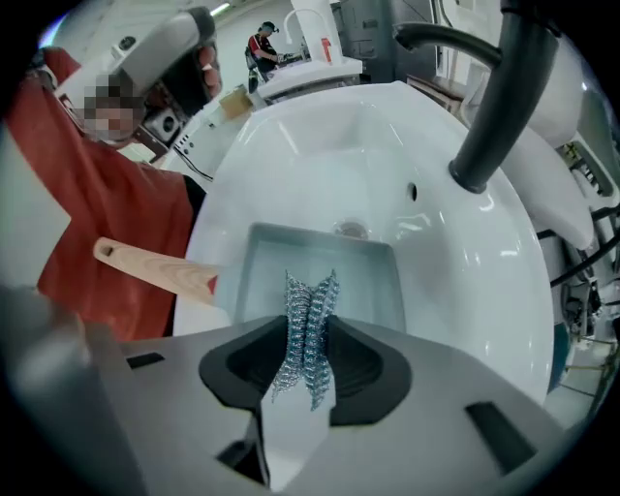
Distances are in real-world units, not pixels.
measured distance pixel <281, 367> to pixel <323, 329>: 0.04 m.
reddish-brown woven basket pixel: Not in view.
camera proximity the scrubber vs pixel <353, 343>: Pixel <353, 343>.
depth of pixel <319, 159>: 0.29 m.
